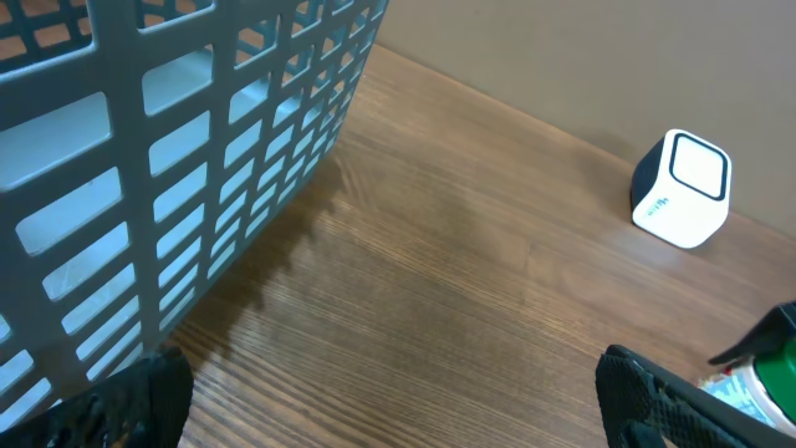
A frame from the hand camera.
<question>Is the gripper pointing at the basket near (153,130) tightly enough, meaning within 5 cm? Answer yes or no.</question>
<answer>no</answer>
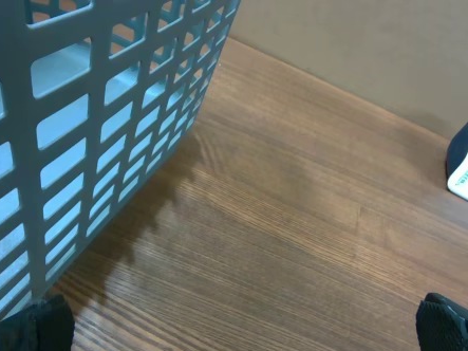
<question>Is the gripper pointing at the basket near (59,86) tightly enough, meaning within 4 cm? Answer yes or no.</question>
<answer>no</answer>
